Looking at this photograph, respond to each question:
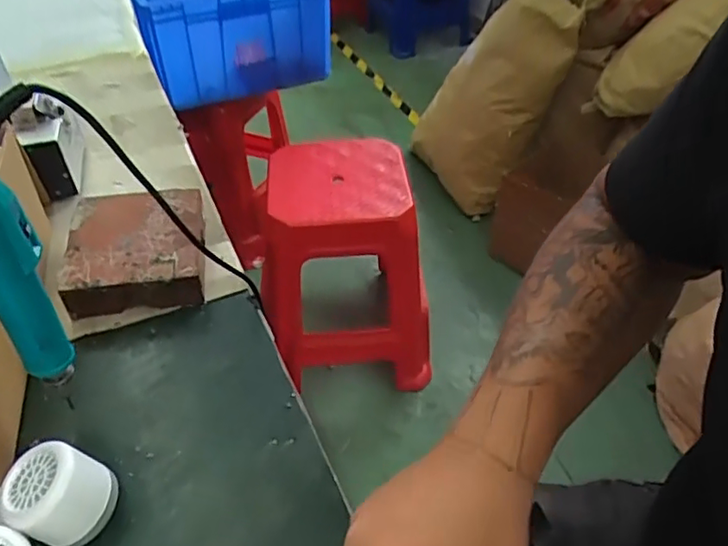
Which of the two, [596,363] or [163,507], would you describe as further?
[163,507]

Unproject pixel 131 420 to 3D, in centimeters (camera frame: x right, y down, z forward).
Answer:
(-19.2, 12.2, 48.5)

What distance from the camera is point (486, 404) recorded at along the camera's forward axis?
1.136ft

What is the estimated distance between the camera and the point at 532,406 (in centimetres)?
34.0

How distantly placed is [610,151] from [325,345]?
1144 millimetres

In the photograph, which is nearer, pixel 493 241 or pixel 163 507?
pixel 163 507

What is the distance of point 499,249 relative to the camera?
171.2 centimetres

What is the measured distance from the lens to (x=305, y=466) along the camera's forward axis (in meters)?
0.455

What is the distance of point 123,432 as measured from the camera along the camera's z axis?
0.477 m

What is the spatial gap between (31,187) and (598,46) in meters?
1.491

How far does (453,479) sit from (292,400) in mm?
214

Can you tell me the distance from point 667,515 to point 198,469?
1.079ft

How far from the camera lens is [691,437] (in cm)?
143.7

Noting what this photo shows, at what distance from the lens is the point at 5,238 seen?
35.5cm

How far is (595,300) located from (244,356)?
0.303 meters

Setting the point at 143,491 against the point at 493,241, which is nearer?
the point at 143,491

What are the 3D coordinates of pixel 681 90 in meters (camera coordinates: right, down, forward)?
(0.174, -0.100, 0.334)

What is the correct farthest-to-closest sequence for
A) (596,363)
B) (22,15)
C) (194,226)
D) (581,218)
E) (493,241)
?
(493,241)
(22,15)
(194,226)
(581,218)
(596,363)

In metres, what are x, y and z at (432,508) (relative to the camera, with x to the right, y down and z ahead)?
(0.034, 0.119, 0.304)

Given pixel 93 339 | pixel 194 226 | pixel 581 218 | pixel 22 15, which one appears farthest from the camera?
pixel 22 15

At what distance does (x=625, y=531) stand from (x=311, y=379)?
91.4 cm

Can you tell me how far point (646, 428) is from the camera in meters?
1.352

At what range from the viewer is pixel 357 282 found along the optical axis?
1677 millimetres
